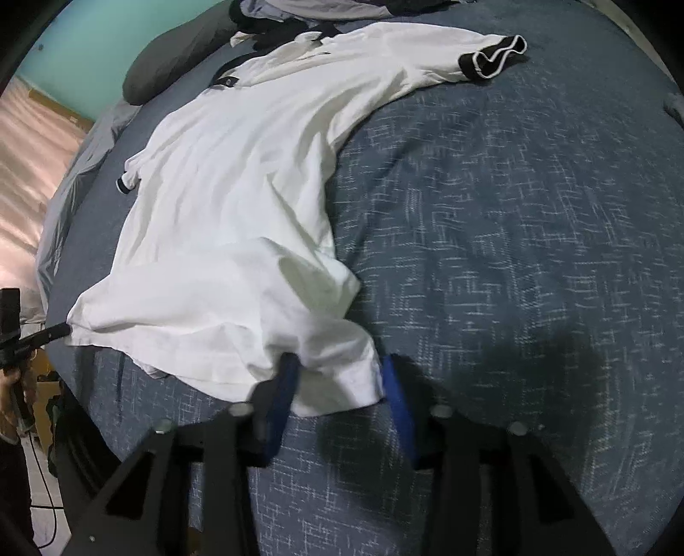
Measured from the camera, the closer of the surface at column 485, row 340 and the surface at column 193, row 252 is the surface at column 485, row 340.
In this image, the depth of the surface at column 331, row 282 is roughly 0.146 meters.
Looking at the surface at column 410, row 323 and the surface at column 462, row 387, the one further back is the surface at column 410, row 323.
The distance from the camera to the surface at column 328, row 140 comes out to 0.195 meters.
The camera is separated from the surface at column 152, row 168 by 0.317 meters.
